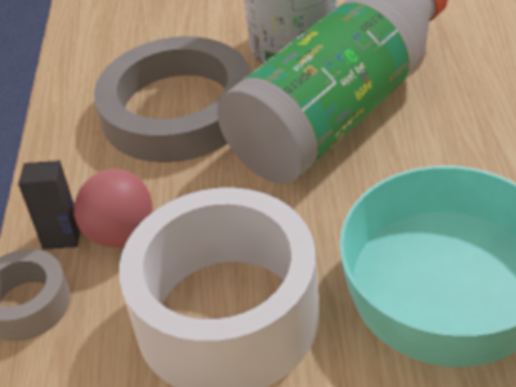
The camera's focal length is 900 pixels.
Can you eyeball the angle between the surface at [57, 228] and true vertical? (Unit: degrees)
0°
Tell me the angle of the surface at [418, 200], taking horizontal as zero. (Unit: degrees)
79°
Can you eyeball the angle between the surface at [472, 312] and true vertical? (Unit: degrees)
90°
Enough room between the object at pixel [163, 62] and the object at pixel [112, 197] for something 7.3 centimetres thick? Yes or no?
No
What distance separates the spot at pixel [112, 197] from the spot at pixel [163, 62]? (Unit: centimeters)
16.3 centimetres
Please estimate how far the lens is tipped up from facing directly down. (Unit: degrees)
45°
